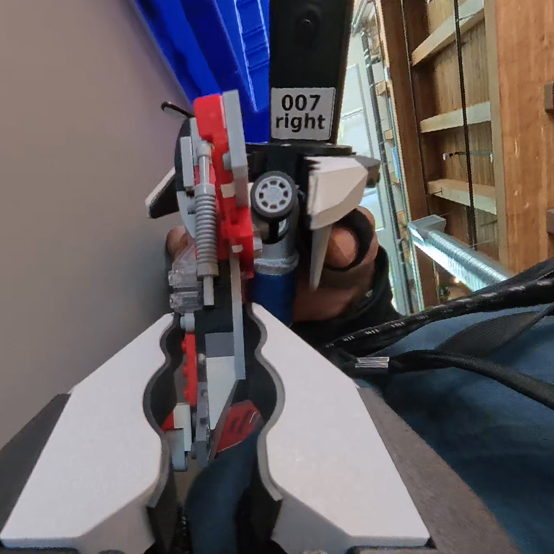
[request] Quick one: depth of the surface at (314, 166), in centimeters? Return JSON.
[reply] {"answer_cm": 18.0}
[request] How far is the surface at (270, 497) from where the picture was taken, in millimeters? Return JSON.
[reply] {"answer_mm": 65}
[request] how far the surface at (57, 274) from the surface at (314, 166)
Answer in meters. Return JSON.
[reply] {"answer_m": 0.113}
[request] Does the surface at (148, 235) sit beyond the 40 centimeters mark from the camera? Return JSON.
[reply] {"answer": false}
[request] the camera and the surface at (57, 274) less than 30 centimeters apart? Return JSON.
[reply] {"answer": true}
